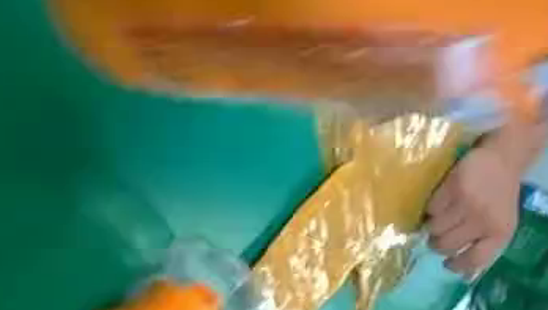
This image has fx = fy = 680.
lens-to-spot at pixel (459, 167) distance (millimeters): 688
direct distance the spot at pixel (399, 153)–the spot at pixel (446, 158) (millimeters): 117
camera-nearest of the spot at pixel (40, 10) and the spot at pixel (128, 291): spot at pixel (40, 10)
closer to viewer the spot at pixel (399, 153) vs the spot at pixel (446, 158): spot at pixel (399, 153)
